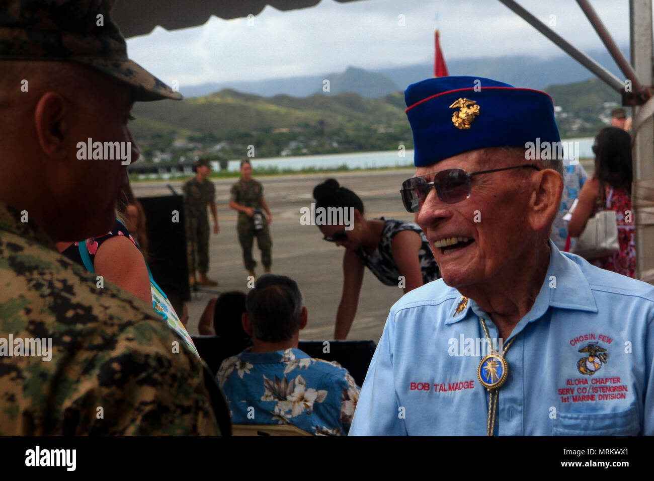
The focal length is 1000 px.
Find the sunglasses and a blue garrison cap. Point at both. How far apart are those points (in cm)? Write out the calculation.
Sunglasses: pixel (444, 186), depth ≈ 129.4 cm
Blue garrison cap: pixel (475, 115), depth ≈ 128.0 cm
Offset in the image plane ≈ 9.6 cm
Depth offset = 129.4 − 128.0 = 1.4 cm
Total distance = √(offset in the image plane² + depth offset²) = √(9.6² + 1.4²) = 9.7 cm
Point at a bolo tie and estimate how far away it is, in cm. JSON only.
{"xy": [492, 376], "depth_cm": 125.6}
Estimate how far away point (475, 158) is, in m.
1.29
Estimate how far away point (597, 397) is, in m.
1.22
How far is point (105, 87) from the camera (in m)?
1.03
